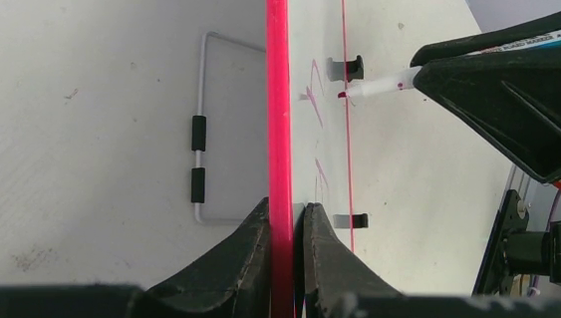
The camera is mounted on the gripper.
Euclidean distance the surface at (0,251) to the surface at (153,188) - 96 millimetres
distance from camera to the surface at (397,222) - 477 millimetres
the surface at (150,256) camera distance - 302 millimetres
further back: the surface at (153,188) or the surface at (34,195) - the surface at (153,188)
